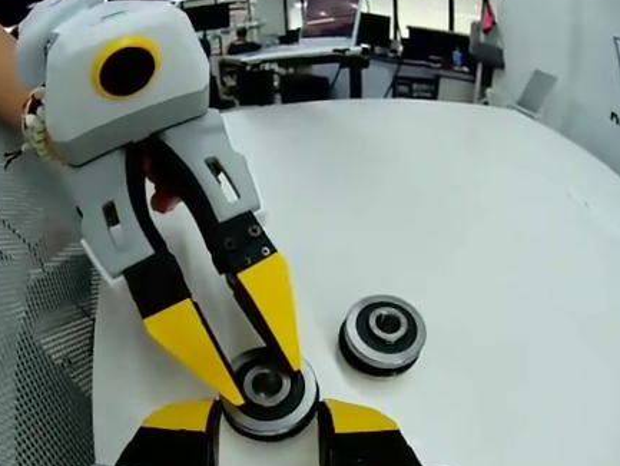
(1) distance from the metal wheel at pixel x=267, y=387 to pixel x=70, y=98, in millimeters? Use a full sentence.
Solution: A straight line from the metal wheel at pixel x=267, y=387 to pixel x=70, y=98 would be 138 mm long.
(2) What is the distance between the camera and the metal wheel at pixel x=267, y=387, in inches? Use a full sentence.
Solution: The metal wheel at pixel x=267, y=387 is at a depth of 4.5 in.
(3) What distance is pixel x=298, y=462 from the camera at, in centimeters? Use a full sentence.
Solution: Pixel x=298, y=462 lies at roughly 10.2 cm from the camera.
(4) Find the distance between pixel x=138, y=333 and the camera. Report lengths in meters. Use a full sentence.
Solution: Measured from the camera, pixel x=138, y=333 is 0.148 m away.
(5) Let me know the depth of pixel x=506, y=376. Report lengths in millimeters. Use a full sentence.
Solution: From the viewpoint of this photo, pixel x=506, y=376 is 133 mm away.
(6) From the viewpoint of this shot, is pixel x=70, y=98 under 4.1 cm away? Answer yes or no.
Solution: no
